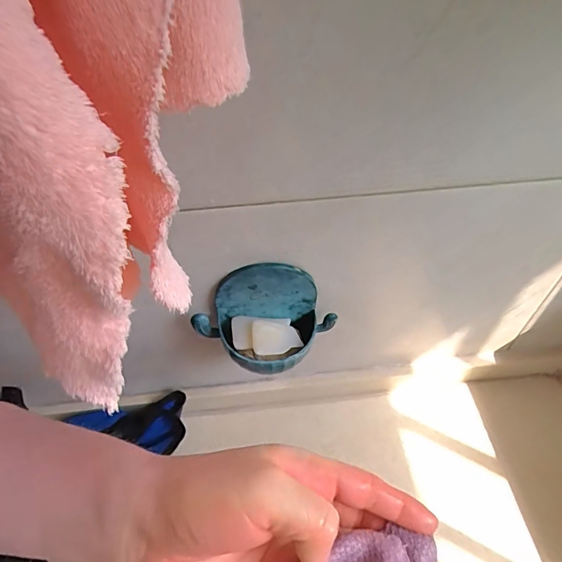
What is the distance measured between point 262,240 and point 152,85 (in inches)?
8.94

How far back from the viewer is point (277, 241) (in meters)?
0.35

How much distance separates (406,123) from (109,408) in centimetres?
24.1

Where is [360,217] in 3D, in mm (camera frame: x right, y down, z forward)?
(61, -49, 336)

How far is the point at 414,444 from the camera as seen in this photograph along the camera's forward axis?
518 mm

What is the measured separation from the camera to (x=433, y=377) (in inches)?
22.16

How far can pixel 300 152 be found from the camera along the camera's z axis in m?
0.28

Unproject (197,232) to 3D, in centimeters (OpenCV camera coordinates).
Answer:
(-6.5, -3.7, 33.6)

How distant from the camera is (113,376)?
188 mm

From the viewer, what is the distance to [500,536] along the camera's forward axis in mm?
455

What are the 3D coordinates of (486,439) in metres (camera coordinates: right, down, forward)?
(0.252, 0.195, 0.531)

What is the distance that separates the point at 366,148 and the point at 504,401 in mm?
424

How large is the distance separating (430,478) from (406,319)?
0.628ft

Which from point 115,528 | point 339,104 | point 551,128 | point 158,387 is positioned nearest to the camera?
point 115,528

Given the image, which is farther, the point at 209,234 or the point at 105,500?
the point at 209,234

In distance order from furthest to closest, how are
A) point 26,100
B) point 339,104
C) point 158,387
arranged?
point 158,387, point 339,104, point 26,100

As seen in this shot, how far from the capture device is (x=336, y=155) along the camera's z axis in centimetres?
28.9

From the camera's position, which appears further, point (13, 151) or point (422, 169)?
point (422, 169)

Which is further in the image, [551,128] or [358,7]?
[551,128]

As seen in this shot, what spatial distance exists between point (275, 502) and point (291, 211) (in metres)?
0.20

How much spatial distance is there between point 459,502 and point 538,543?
83mm

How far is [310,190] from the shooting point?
310 millimetres

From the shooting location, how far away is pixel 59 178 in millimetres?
111
